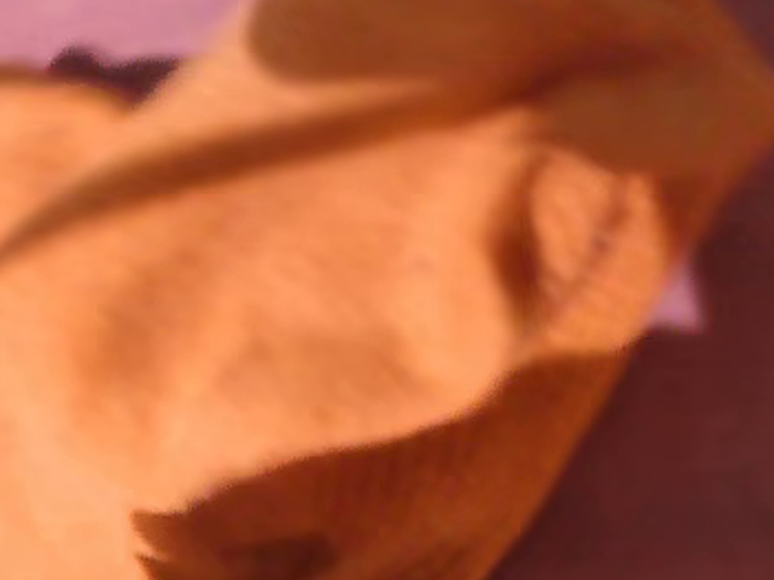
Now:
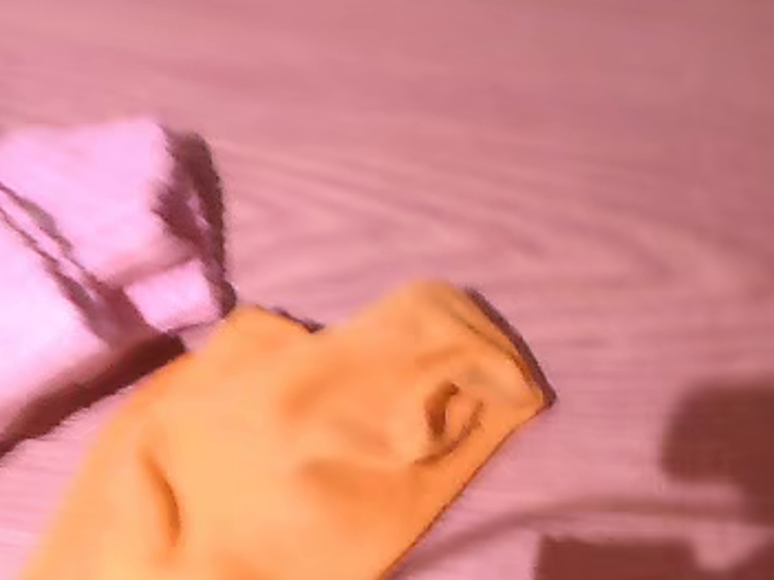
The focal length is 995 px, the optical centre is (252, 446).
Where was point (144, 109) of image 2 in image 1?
out of view
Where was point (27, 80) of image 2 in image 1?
out of view
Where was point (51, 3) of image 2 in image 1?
out of view
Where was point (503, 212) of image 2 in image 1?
out of view
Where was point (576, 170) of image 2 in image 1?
out of view
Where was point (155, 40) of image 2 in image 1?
out of view
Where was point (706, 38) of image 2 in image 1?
out of view
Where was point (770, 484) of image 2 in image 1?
out of view
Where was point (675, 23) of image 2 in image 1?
out of view
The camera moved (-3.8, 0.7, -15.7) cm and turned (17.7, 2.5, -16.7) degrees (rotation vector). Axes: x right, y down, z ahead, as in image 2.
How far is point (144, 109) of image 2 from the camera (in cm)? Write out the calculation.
Match in image 1: out of view, so can't triangulate
Depth ≈ 32.4 cm
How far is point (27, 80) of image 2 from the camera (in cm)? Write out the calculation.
Match in image 1: out of view, so can't triangulate
Depth ≈ 33.3 cm
